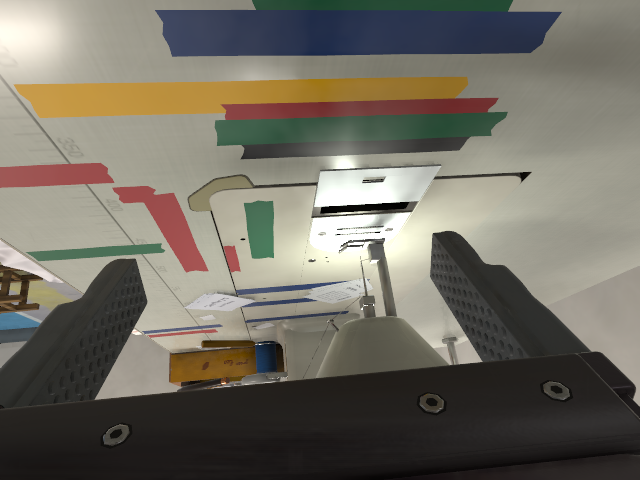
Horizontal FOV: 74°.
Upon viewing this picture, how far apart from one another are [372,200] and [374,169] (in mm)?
34

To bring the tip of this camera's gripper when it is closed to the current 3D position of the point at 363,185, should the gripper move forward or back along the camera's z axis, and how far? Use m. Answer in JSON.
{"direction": "forward", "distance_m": 0.064}

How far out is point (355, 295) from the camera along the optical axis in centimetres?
43.0

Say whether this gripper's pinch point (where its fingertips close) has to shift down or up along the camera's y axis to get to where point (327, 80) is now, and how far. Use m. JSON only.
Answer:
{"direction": "up", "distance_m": 0.069}

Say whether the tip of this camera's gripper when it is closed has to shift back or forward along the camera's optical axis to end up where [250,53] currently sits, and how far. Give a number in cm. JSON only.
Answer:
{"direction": "back", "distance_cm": 2.3}

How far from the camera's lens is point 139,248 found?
272 mm

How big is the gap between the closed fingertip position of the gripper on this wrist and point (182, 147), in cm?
7.1

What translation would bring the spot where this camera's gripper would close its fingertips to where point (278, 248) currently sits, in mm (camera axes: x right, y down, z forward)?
(-17, -5, 133)

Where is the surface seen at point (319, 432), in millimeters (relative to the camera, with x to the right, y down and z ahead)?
(0, 30, 65)

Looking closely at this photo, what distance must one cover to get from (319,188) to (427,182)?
0.197 ft

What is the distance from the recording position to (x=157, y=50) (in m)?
0.135

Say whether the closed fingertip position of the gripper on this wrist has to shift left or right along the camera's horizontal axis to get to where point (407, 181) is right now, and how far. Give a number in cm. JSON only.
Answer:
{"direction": "right", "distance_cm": 5.9}

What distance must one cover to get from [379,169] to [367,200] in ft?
0.107

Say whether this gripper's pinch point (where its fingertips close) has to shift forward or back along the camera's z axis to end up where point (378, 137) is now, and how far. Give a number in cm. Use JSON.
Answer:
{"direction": "forward", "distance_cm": 2.8}

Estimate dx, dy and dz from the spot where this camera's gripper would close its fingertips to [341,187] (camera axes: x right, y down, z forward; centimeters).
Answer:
(2.4, -3.9, 6.3)

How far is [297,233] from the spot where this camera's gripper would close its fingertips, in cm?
11.4

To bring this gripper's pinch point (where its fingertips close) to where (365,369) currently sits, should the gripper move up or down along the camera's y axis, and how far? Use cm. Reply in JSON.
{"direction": "down", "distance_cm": 5.7}

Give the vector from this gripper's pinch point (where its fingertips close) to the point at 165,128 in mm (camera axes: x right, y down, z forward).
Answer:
(-50, -55, 6)

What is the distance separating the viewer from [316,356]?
49.8 centimetres

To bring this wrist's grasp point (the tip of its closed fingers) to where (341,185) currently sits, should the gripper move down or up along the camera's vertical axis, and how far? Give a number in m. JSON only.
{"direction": "up", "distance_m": 0.040}
